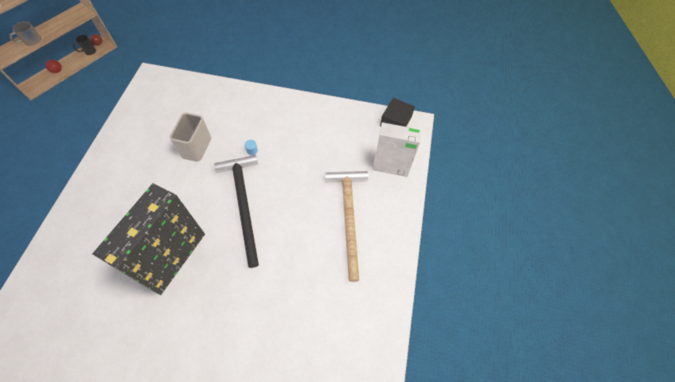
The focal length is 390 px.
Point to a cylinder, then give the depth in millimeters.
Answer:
(251, 147), 1020 millimeters

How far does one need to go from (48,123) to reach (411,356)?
7.310ft

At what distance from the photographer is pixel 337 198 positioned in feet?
3.25

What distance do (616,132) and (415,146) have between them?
6.281ft

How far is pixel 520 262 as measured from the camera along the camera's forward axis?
5.927ft

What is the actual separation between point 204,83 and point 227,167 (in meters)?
0.33

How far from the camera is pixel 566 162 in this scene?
207.9 centimetres

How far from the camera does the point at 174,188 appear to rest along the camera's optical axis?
993 mm

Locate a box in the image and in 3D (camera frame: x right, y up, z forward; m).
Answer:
[396,149], at (0.143, 0.101, 0.928)

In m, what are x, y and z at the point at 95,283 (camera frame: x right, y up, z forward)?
(-0.549, -0.210, 0.872)

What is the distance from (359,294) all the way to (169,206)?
44.7 cm

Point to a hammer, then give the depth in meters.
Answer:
(243, 202), 0.950 meters

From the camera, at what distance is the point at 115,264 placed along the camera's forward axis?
0.69m

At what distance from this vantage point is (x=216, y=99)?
1.14 meters

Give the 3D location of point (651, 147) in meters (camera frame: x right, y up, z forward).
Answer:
(1.746, 0.241, 2.142)

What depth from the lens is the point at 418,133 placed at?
89.8cm

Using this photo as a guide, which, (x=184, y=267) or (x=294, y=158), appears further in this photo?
(x=294, y=158)

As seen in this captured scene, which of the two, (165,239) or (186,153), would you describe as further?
(186,153)

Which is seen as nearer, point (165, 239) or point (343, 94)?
point (165, 239)

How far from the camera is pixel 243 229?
92.1 cm
